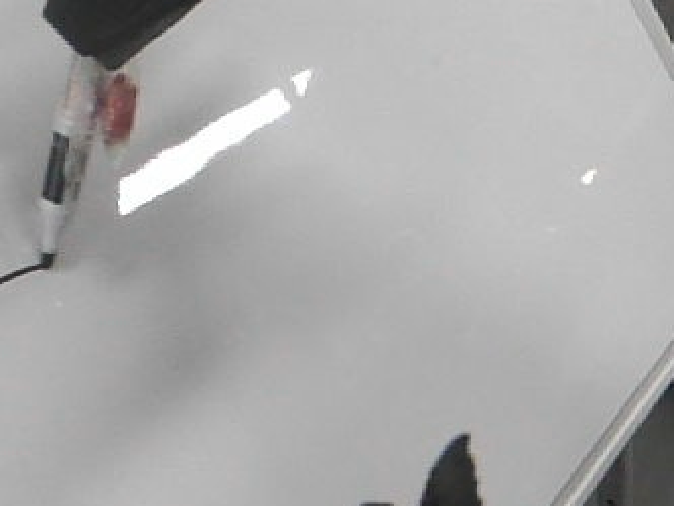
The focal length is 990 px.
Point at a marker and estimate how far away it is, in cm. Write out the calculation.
Location: (78, 110)
Edge pixels: (40, 259), (90, 60)
Span in pixels = √((90 - 40)² + (259 - 60)²) = 205 px
True span ≈ 8.6 cm
Distance = focal length × true span / span in pixels = 990 × 8.6 / 205 = 41.5 cm
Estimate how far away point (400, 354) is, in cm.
51.7
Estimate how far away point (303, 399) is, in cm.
47.7
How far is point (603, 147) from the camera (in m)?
0.653
